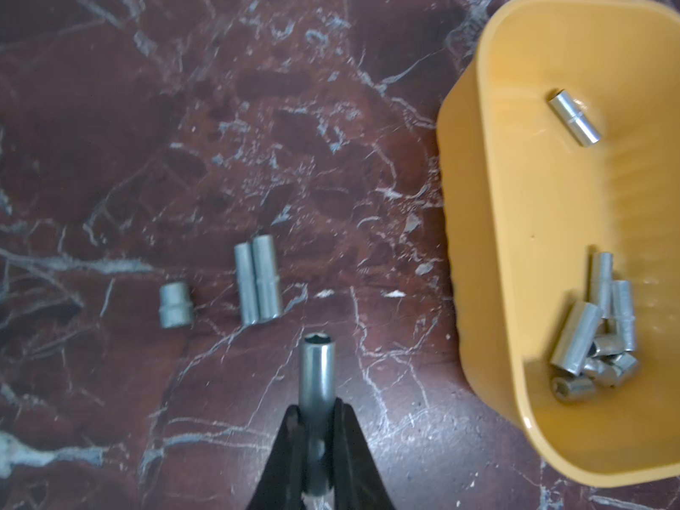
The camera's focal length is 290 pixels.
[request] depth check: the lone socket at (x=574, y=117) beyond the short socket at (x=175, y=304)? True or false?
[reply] true
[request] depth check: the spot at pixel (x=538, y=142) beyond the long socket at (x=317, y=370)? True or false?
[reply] true
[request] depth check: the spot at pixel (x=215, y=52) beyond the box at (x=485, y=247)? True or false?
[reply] true
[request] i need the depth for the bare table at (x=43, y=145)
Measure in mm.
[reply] 163 mm.
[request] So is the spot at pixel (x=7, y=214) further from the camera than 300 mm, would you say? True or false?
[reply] false
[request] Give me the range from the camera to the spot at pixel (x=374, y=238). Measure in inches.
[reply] Approximately 8.0 in.
